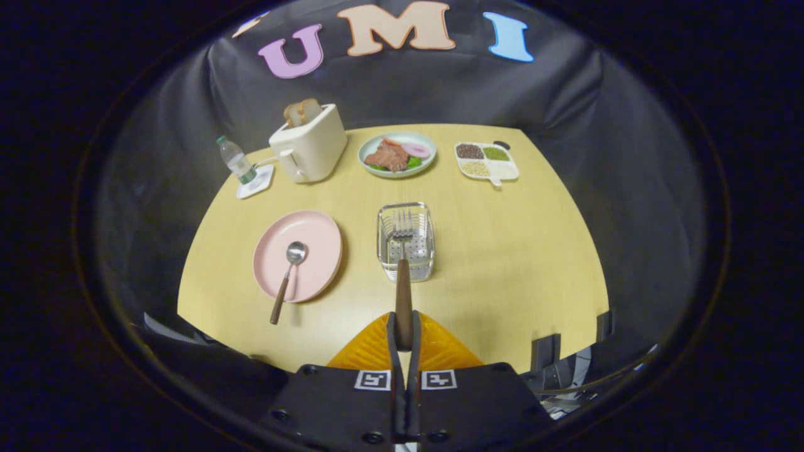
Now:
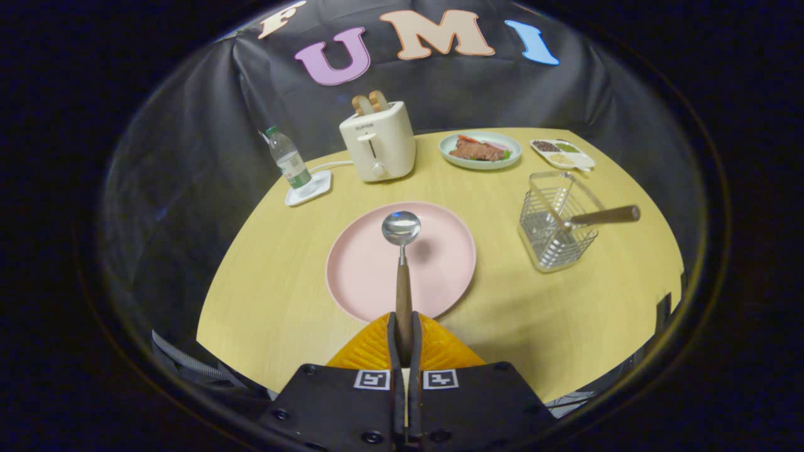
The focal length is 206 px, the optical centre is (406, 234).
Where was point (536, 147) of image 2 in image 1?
[457, 152]
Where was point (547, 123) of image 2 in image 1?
[495, 121]
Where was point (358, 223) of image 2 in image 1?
[277, 223]
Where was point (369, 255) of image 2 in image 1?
[282, 250]
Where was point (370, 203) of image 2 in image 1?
[295, 202]
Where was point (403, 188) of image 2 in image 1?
[320, 190]
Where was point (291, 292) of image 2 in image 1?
[236, 273]
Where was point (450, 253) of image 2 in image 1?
[329, 255]
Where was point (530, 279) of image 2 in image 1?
[381, 283]
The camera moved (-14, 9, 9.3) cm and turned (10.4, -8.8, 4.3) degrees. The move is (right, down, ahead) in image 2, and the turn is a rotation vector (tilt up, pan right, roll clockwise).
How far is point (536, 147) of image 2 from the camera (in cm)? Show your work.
Same point in image 1: (457, 152)
Lens distortion: too large to triangulate
Depth by eye: about 41.3 cm
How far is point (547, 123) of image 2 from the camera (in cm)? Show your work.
Same point in image 1: (495, 121)
Lens distortion: too large to triangulate
Depth by eye: about 54.4 cm
